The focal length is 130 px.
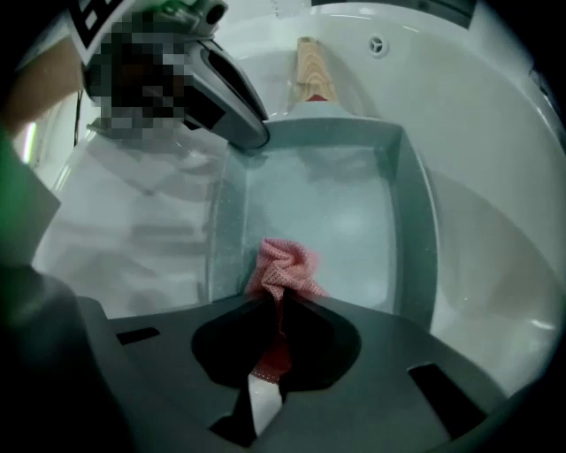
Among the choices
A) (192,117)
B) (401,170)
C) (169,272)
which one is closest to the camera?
(192,117)

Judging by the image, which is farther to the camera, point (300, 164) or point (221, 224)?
point (300, 164)

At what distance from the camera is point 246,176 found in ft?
0.427

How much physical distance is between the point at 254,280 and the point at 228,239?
0.044 metres

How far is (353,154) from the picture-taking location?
0.115 metres

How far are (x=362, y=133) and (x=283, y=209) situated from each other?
0.340ft

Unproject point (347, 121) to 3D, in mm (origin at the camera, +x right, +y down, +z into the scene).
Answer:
(56, -88, 91)

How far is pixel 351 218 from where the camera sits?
0.356 feet

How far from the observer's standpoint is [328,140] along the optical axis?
0.113 meters

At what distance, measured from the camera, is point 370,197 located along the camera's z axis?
0.352 ft

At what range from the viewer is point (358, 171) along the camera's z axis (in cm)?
11.2

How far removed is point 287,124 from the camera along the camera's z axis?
0.101 metres

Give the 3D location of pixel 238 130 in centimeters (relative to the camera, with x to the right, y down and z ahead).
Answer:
(-3.3, -7.2, 8.7)

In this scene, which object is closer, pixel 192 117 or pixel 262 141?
pixel 192 117

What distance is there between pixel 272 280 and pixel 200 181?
0.466 feet

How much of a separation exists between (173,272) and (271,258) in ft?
0.426

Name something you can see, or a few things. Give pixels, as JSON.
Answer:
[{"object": "pink mesh scrubber", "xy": [286, 269]}]

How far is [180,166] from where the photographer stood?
153mm
